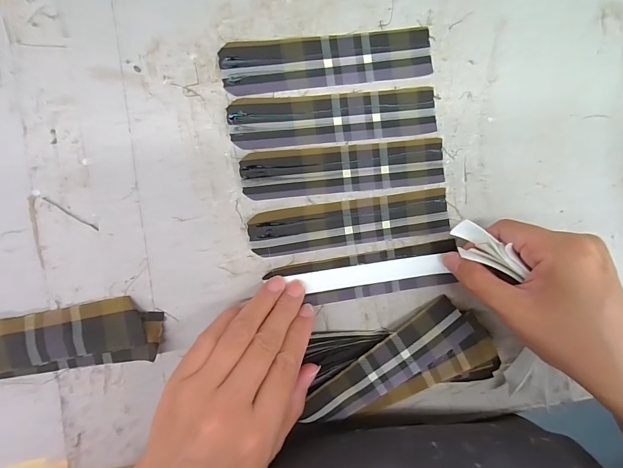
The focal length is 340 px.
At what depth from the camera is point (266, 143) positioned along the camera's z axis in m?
0.228

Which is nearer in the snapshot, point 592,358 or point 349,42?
point 592,358

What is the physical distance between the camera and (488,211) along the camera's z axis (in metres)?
0.250

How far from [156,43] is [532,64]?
258mm

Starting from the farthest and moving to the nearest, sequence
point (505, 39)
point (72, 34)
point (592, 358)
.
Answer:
point (505, 39) > point (72, 34) > point (592, 358)

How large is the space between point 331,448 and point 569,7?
0.346 m

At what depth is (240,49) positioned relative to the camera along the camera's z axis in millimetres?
216

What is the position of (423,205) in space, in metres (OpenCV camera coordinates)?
(0.081, -0.021, 0.243)

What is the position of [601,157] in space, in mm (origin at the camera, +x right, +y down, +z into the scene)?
(221, -59, 252)

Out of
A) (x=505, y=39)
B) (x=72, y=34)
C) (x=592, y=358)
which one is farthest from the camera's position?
(x=505, y=39)

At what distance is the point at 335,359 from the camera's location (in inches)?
9.32

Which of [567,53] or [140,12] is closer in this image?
[140,12]

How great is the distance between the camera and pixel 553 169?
249 mm

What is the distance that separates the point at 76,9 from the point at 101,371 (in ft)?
0.756

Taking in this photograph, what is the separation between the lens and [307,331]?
0.730 ft

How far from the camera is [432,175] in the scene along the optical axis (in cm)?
24.2

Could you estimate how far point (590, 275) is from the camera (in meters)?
0.181

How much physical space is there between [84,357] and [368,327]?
191 mm

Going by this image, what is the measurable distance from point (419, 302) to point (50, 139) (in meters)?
0.270

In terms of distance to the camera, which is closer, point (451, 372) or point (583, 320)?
point (583, 320)

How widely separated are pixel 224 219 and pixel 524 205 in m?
0.221

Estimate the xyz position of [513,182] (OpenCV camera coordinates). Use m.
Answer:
(0.151, -0.039, 0.250)

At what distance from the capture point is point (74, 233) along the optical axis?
22.1 centimetres
